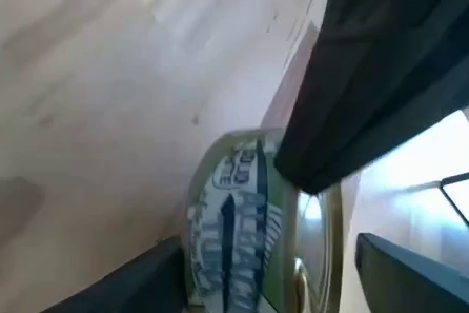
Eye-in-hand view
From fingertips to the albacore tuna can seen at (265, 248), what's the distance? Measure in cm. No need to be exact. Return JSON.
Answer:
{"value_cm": 3}
